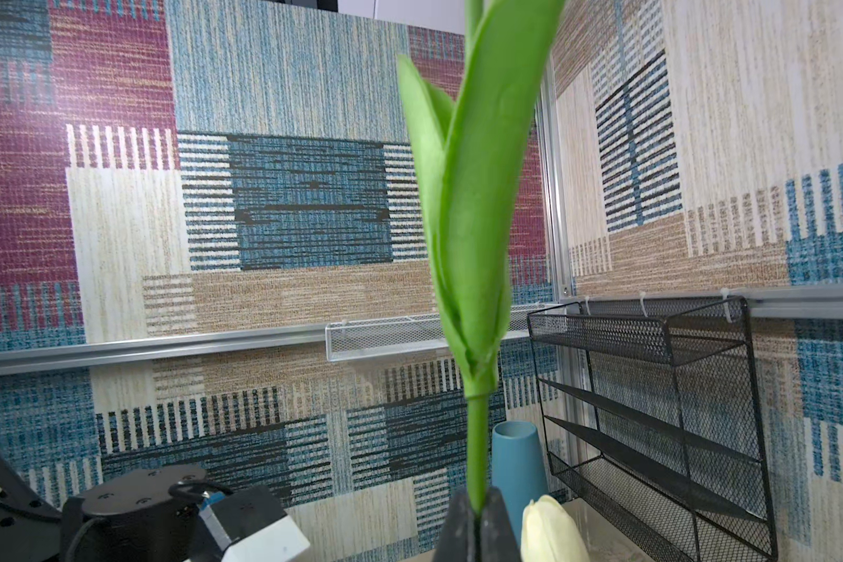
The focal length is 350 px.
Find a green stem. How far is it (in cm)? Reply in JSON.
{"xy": [479, 402], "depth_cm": 8.5}
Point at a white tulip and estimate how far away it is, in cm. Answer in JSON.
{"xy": [552, 548], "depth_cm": 15.7}
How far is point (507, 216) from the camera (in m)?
0.077
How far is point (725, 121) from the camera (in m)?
0.439
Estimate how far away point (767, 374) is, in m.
0.441
